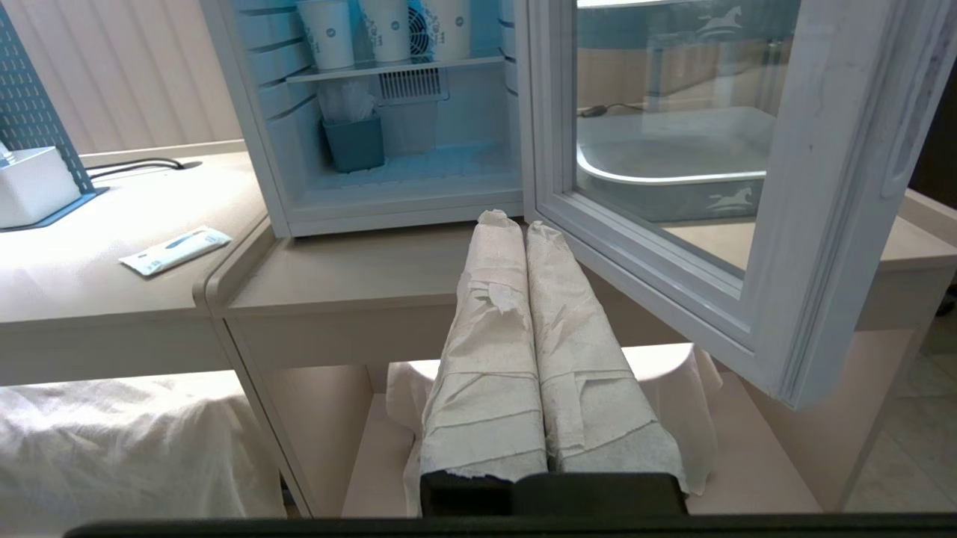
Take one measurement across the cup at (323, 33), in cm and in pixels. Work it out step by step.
Physical span ≈ 6.0 cm
Edges: (306, 35), (350, 31)
Span in the image = √((350 − 306)² + (35 − 31)²) = 44 px
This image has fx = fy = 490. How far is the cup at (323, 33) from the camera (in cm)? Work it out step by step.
Depth = focal length × physical span / span in the image = 490 × 6.0 / 44 = 66.8 cm
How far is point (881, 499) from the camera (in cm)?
119.2
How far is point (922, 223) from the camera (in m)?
0.579
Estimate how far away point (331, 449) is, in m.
0.847
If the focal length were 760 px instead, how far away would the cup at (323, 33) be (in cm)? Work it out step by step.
Depth = focal length × physical span / span in the image = 760 × 6.0 / 44 = 103.6 cm
